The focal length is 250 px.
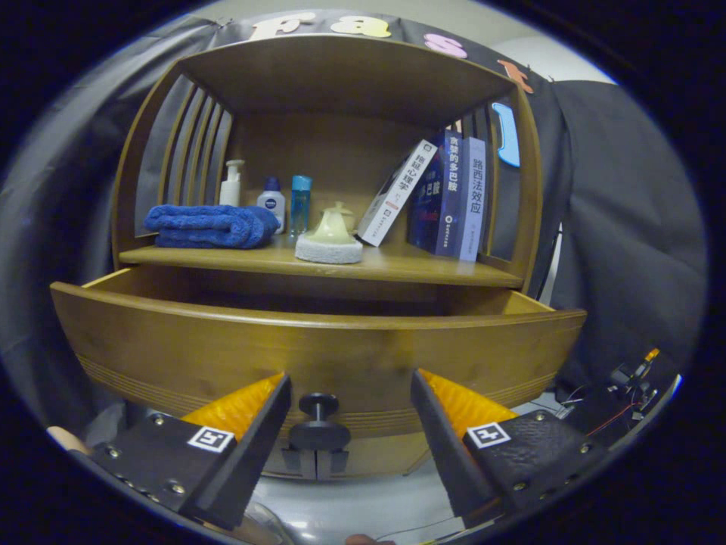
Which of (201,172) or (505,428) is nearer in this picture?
(505,428)

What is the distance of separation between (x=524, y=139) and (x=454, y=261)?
0.837 feet

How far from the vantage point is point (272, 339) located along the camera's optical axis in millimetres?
129

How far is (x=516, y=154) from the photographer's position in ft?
2.041

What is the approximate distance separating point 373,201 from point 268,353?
0.495 m

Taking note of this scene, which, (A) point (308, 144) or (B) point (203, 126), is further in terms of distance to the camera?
(A) point (308, 144)

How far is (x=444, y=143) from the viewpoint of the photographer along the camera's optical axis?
36.6 centimetres

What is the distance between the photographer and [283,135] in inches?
19.57

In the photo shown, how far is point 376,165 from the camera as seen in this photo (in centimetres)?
55.2

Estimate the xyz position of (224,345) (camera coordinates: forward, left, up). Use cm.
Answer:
(12.5, 8.2, -4.9)

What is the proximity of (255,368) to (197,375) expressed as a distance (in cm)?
4.8

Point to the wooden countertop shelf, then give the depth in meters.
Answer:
(392, 266), 0.273 meters

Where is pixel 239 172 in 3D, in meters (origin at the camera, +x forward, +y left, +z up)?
(0.444, 0.261, 0.249)

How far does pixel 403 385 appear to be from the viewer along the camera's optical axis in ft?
0.482

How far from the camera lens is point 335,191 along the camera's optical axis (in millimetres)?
556

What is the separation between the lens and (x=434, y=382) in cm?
12.4

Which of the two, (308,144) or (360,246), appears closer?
(360,246)

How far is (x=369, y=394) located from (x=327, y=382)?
0.099 feet
